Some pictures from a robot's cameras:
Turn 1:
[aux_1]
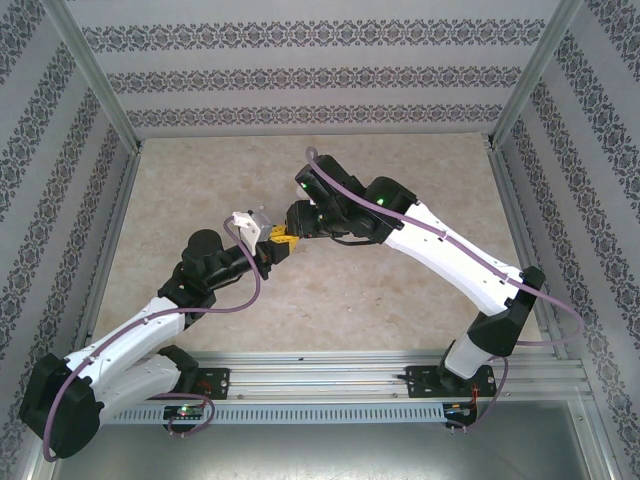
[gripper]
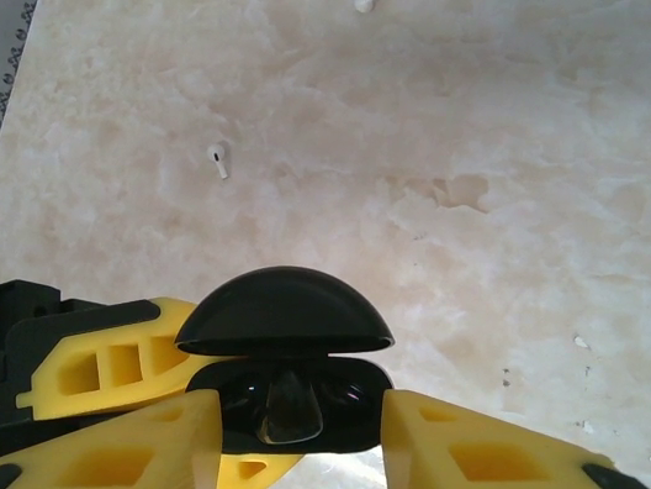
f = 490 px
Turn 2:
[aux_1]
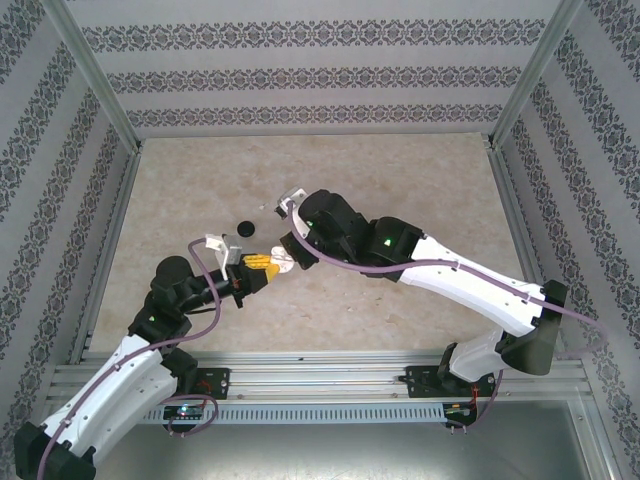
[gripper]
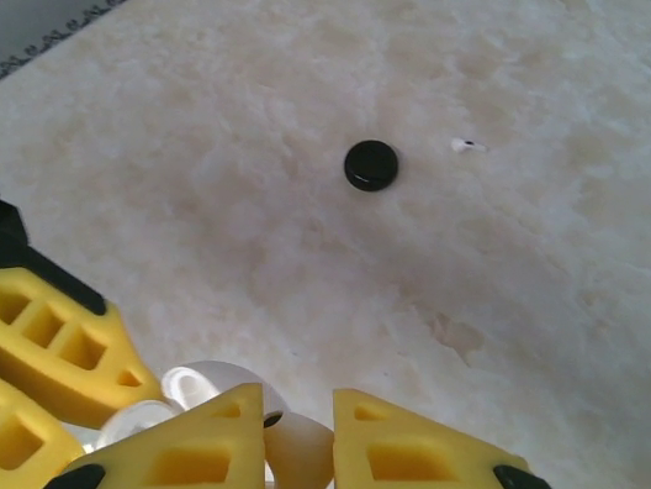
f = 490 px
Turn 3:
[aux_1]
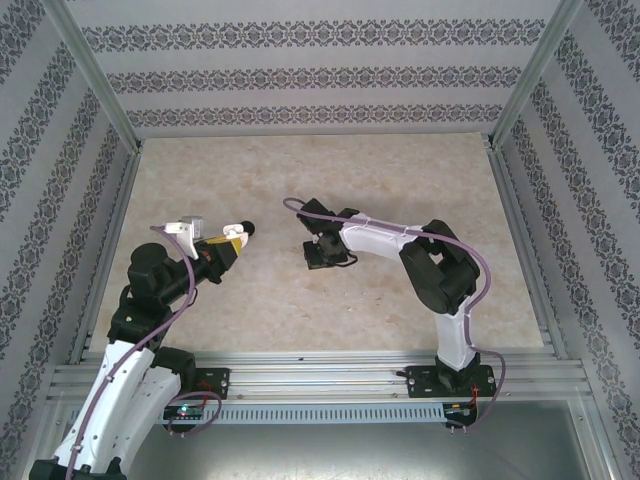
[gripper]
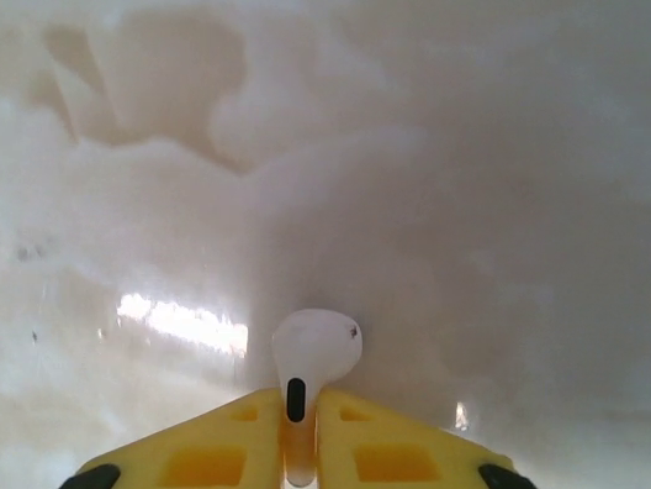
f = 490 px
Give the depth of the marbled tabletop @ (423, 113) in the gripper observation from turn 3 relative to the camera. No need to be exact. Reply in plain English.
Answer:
The camera sees the marbled tabletop @ (423, 113) in the gripper observation from turn 3 at a depth of 3 inches.
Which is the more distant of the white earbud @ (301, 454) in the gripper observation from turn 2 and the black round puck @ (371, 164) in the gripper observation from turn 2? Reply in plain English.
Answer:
Comparing how far the white earbud @ (301, 454) in the gripper observation from turn 2 and the black round puck @ (371, 164) in the gripper observation from turn 2 are from the camera, the farther is the black round puck.
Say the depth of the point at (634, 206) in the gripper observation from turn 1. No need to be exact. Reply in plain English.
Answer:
Looking through the camera, the point at (634, 206) in the gripper observation from turn 1 is about 13 inches away.
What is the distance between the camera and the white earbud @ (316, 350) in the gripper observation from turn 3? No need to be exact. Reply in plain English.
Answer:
The z-distance from the camera to the white earbud @ (316, 350) in the gripper observation from turn 3 is 4 inches.
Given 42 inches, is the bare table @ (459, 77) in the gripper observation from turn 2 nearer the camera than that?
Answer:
yes
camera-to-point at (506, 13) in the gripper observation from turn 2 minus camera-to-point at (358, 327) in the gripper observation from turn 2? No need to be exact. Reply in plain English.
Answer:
Depth-wise, the point at (506, 13) in the gripper observation from turn 2 exceeds the point at (358, 327) in the gripper observation from turn 2 by 5 inches.
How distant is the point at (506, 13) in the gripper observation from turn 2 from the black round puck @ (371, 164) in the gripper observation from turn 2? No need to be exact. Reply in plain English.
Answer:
A string stretched from the black round puck @ (371, 164) in the gripper observation from turn 2 to the point at (506, 13) in the gripper observation from turn 2 would measure 10 inches.
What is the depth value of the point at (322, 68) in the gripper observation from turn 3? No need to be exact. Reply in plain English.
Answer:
The point at (322, 68) in the gripper observation from turn 3 appears at a camera distance of 3 inches.
